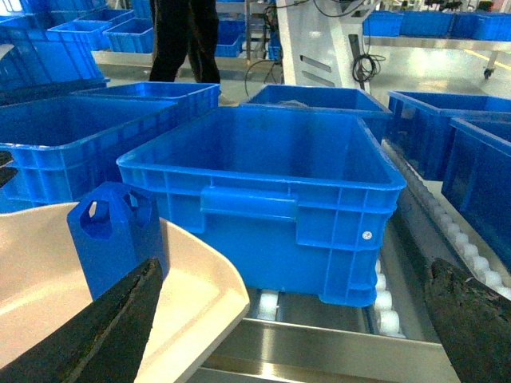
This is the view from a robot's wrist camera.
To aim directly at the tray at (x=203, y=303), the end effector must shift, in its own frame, down.
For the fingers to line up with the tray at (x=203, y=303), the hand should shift 5.4 cm to the left.
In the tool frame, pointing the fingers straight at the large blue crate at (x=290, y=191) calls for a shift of 1.9 cm to the right and 8.9 cm down.
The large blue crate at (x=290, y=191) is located 23.3 cm from the end effector's fingertips.
